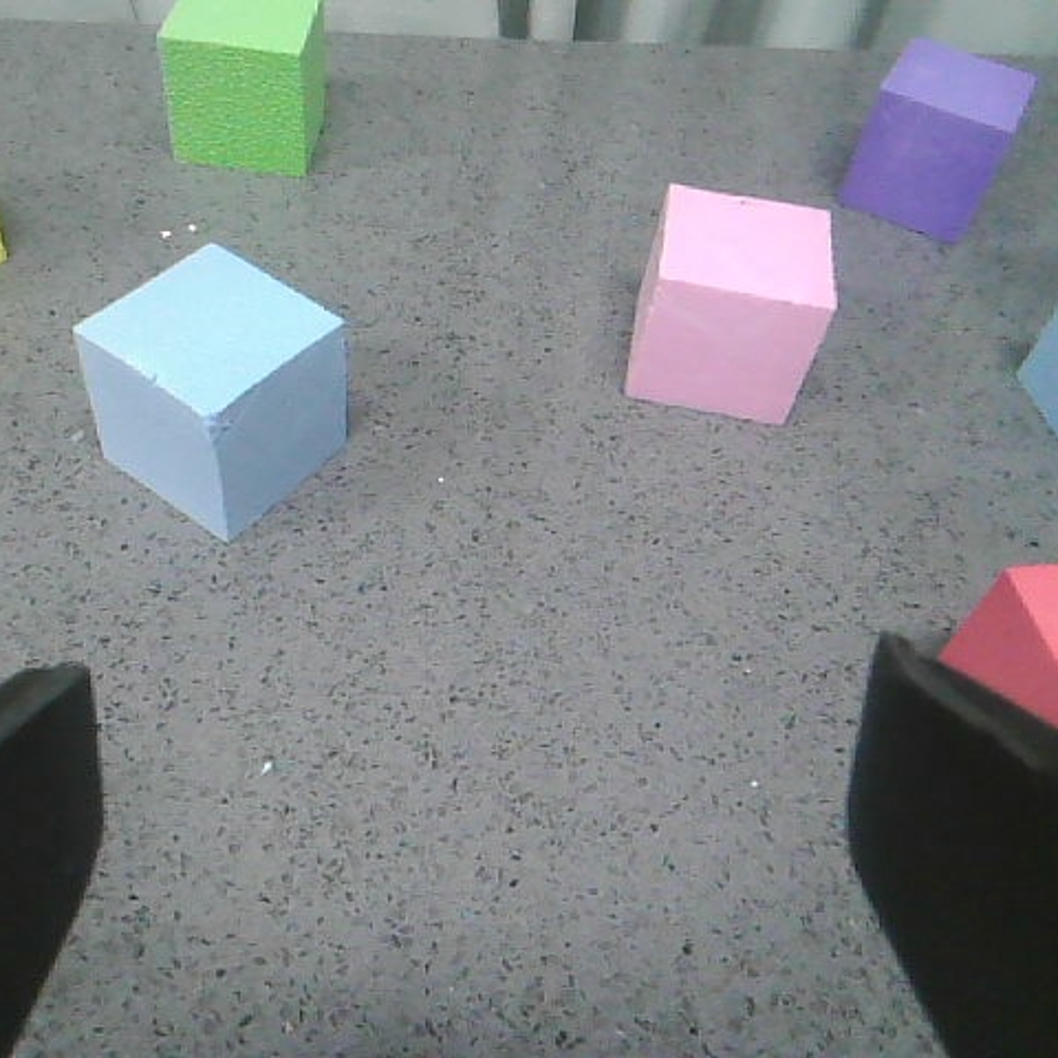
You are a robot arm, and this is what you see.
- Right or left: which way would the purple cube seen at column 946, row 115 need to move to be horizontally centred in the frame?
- left
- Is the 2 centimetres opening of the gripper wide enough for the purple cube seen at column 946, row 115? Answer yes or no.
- no
